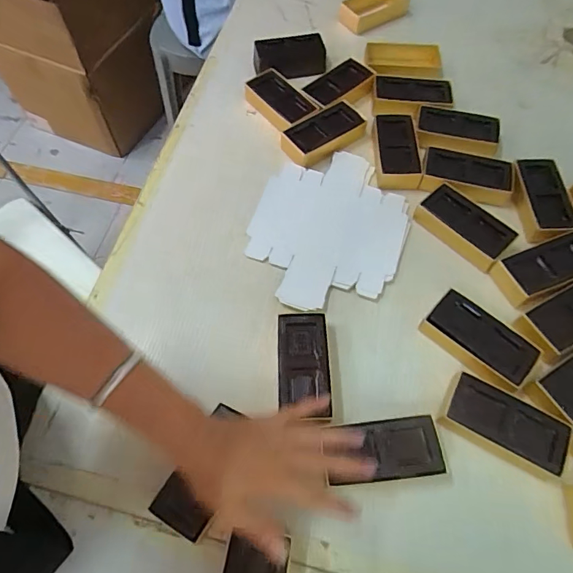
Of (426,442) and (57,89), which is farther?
(57,89)

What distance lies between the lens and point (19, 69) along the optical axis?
135.2cm

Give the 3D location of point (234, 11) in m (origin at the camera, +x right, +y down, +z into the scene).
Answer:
(-0.093, -0.492, 0.760)

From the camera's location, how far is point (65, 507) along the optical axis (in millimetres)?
419

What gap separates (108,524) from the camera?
41.5 cm

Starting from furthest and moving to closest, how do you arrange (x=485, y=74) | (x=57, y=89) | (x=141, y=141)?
1. (x=141, y=141)
2. (x=57, y=89)
3. (x=485, y=74)

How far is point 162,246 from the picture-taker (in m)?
0.561

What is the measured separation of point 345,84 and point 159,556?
0.629m

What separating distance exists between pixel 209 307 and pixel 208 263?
60mm

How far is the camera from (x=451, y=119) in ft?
2.026

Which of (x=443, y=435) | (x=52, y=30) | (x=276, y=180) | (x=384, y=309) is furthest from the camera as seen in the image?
(x=52, y=30)

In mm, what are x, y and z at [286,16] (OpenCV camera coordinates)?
(-1, -485, 763)

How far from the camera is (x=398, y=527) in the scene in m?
0.416

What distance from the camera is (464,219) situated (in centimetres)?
54.9

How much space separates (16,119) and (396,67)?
1515mm

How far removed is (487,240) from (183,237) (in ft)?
1.261

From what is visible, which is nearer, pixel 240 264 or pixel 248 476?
pixel 248 476

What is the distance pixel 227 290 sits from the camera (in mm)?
529

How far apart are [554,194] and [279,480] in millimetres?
490

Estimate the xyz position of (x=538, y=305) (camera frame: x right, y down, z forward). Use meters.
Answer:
(0.279, 0.021, 0.484)

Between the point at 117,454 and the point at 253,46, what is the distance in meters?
0.616

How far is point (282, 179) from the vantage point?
0.586m

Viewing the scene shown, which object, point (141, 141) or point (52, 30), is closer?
point (52, 30)
